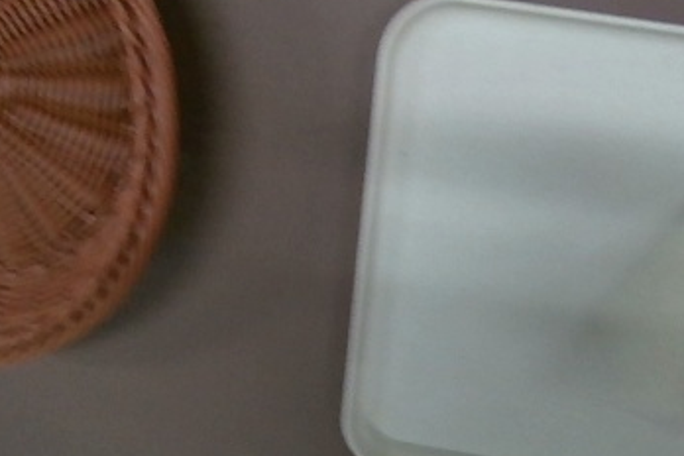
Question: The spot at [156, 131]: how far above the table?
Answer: 0.056 metres.

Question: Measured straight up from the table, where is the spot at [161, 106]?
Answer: 0.057 metres.

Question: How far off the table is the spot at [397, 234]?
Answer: 0.000 metres.

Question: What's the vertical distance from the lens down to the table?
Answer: 0.374 metres.

